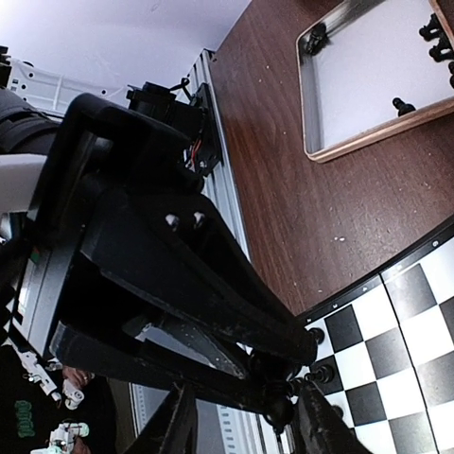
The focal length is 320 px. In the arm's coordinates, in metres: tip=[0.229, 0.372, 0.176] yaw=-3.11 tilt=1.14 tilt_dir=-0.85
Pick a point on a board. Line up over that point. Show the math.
Board: pixel (430, 359)
Where the gripper would land: (263, 394)
Offset right in the image ≈ 0.001 m
Offset up in the image ≈ -0.005 m (measured parallel to the ground, though from here the point appears above the landing spot)
Image right, in the arm's axes = (cos(yaw), sin(yaw)) = (cos(-3.11), sin(-3.11)) = (-1.000, -0.032)
Image up, in the arm's axes = (-sin(yaw), cos(yaw)) = (0.032, -1.000)
Move = offset right × image right + offset up × image up = 0.001 × (-1.000, -0.032) + (-0.005) × (0.032, -1.000) = (-0.001, 0.005) m
New position = tip + move = (0.229, 0.372) + (-0.001, 0.005) = (0.228, 0.377) m
Distance to move = √((-0.001)² + 0.005²) = 0.005 m
Lined up to begin with (within 0.02 m)? 0.005 < 0.02, so yes
